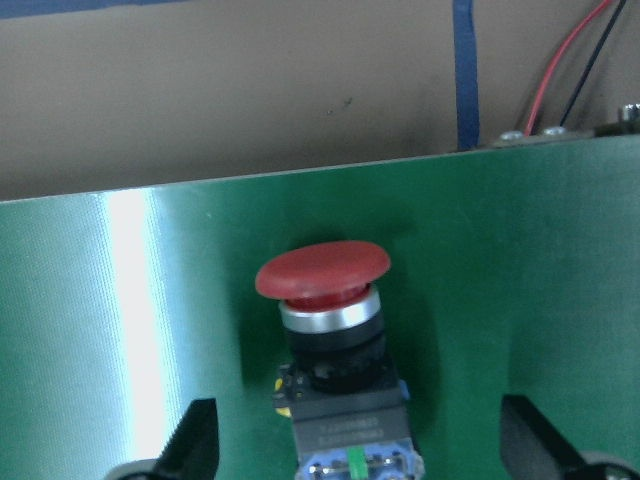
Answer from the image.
required lateral move for the red button ... left
the red button up/down offset (gripper frame) (centimetres; use signs: + is up) ... 5.1
